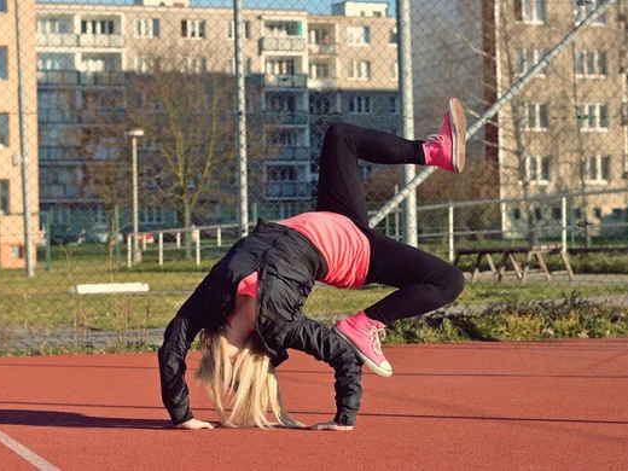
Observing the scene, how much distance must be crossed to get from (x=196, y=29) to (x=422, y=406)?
8868 mm

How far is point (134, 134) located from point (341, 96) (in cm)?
1920

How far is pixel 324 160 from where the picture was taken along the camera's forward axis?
575 centimetres

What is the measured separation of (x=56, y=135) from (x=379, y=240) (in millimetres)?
46758

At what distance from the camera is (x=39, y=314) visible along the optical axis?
13.9 m

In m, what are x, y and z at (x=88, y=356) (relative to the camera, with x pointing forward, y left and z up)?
(9.40, 1.80, -0.97)

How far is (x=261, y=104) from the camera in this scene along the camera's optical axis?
19281 mm

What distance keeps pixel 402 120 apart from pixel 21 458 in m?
5.71

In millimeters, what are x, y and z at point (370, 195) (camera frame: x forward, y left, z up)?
(15475, -742, 535)

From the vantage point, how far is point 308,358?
29.7 ft

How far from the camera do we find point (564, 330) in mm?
9984

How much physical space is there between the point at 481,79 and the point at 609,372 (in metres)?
23.8

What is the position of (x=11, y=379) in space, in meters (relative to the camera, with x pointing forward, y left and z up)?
(7.97, 2.05, -0.98)

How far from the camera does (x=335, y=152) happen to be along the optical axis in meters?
5.72

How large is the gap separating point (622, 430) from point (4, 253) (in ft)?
75.4

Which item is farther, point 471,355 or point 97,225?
point 97,225

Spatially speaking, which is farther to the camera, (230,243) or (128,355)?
(230,243)

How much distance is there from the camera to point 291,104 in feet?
60.1

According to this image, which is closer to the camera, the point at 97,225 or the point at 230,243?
the point at 97,225

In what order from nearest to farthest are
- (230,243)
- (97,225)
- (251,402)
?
(251,402) < (97,225) < (230,243)

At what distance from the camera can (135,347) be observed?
31.9 ft

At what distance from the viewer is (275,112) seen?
13610 mm

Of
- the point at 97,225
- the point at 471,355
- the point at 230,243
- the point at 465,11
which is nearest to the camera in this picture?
the point at 471,355
